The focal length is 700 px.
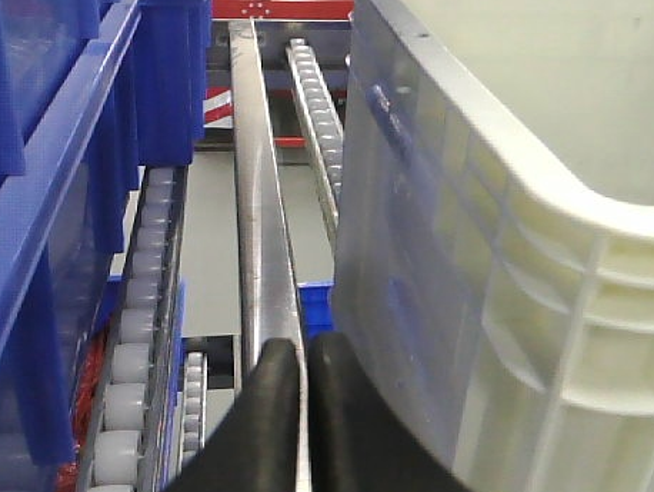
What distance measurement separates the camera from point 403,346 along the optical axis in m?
0.308

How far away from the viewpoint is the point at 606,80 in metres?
0.432

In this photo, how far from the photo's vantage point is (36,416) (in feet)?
1.050

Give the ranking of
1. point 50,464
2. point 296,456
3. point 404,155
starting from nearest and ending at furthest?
point 296,456
point 404,155
point 50,464

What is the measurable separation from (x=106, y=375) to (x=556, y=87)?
321 mm

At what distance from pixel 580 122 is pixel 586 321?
0.312 metres

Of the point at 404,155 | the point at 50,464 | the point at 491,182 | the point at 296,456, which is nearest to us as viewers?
the point at 296,456

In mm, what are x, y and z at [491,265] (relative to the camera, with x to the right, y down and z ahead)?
(44, 5, 192)

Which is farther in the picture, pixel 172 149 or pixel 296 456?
pixel 172 149

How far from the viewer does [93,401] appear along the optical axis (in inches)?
16.01

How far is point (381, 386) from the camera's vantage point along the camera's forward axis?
0.332 m

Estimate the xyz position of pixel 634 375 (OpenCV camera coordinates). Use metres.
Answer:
(0.074, 0.031, 0.176)

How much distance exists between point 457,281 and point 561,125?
25.5cm

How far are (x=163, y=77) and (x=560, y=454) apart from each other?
0.493m

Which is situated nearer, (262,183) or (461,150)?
(461,150)

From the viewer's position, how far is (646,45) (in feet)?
1.386

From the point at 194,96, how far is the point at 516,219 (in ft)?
1.647

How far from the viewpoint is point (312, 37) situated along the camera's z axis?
3.346ft

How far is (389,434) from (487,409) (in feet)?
0.435

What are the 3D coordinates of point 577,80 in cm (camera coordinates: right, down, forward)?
(15.1, -10.0, 42.8)

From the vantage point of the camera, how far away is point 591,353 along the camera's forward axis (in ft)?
0.559

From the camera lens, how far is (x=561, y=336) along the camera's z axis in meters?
0.170

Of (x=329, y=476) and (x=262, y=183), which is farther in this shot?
(x=262, y=183)
